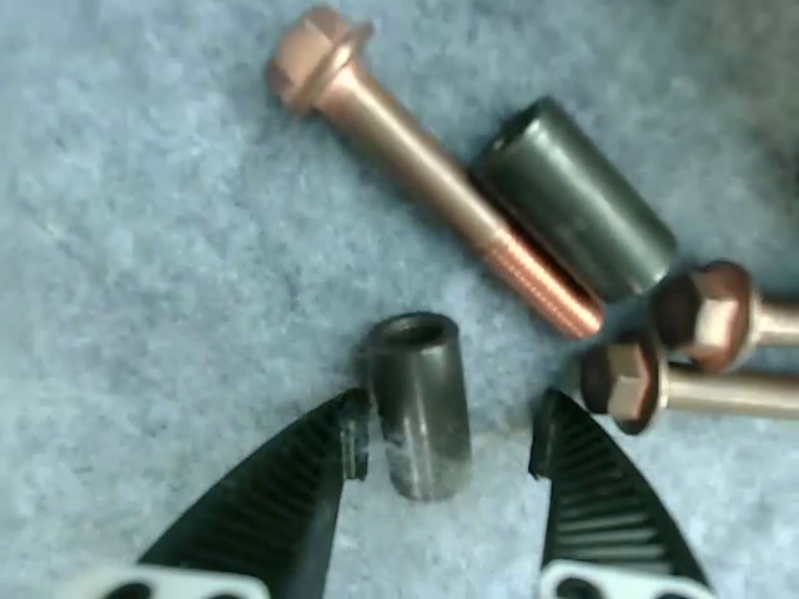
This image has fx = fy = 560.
1. For a two-finger grasp, how wide is the sleeve?
0.7 inches
2. How long is the sleeve, measured along its longest visible side?
1.5 inches
3. In the actual world, the sleeve at pixel [420, 407] is how far from the bolts at pixel [425, 187]?
1.6 inches
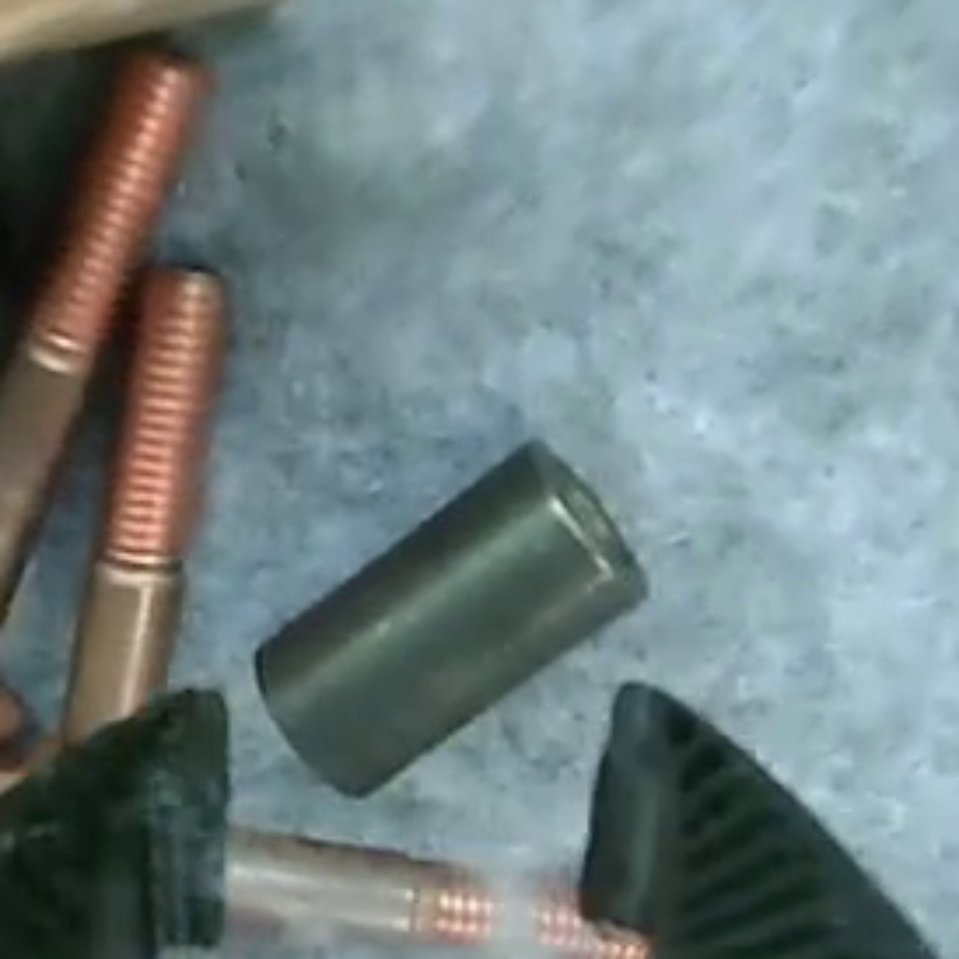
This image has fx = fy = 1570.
4. For a two-finger grasp, how wide is the short sleeve?
0.7 inches
5. How long is the short sleeve, measured along its longest visible side?
1.4 inches
6. In the actual world, the crosswise bolt at pixel [400, 908] is how far from the paired bolts at pixel [29, 425]?
2.4 inches
